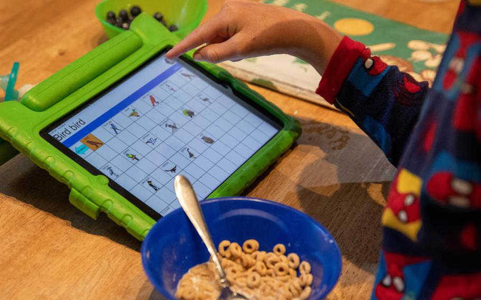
Input: For this photo, is the spoon handle or the red knit cuff closer to the camera?
Output: the spoon handle
Input: In this photo, does point x=453, y=72 lie less than 400mm from the point the shot was taken from?
Output: no
Input: how far the tablet @ x=163, y=133 from the spoon handle @ x=198, y=220
Roughly is fine.
Output: around 144mm
Input: Can you tell how far point x=361, y=27 is from the camera? Roughly is fine.
Output: around 1050mm
Input: Give me the direct distance from the red knit cuff @ x=339, y=68 to point x=361, y=27. Roughly is fine.
Output: around 260mm
